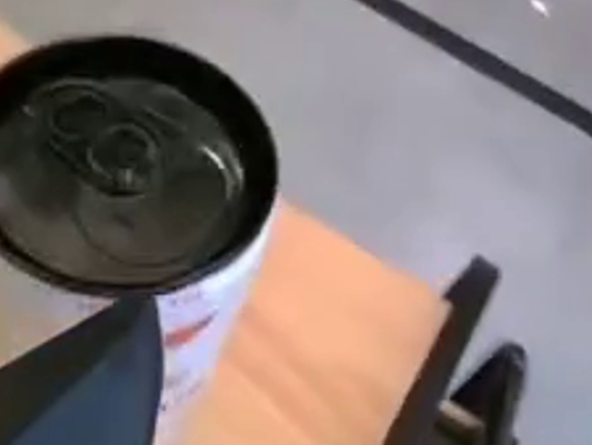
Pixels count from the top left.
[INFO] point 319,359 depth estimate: 0.31 m
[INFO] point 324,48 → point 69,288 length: 1.64 m
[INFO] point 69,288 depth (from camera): 0.13 m
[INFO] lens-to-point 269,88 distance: 1.64 m
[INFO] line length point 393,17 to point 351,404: 1.64 m
